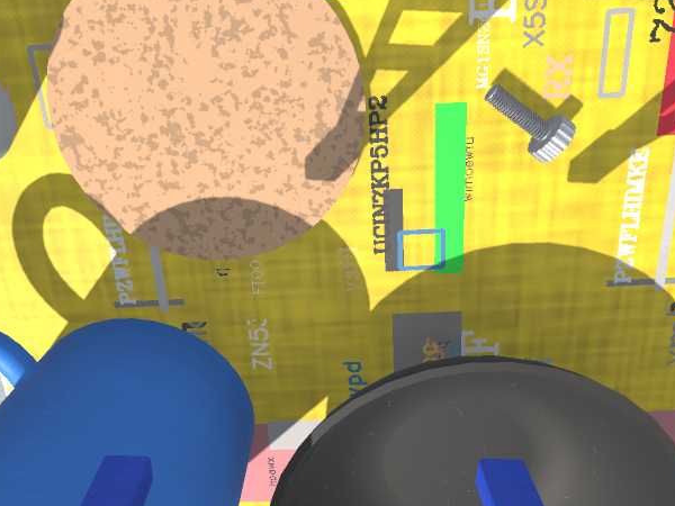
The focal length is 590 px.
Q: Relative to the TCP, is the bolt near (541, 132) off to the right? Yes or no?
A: Yes.
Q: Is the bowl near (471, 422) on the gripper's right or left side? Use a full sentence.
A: In the photo, the bowl near (471, 422) is found to the right of the gripper.
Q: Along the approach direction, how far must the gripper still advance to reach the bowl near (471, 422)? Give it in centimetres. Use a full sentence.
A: Looking down the gripper's axis, the fingertips are behind the bowl near (471, 422) by 8.1 centimetres.
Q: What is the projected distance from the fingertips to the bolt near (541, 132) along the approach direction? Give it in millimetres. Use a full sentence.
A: Measured along the approach axis, the fingertips are short of the bolt near (541, 132) by 76 millimetres.
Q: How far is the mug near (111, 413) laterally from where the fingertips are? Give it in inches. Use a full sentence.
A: The side-to-side move that centers the gripper on the mug near (111, 413) is 2.3 inches left.
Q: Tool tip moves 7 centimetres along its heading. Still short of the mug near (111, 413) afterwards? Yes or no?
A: No.
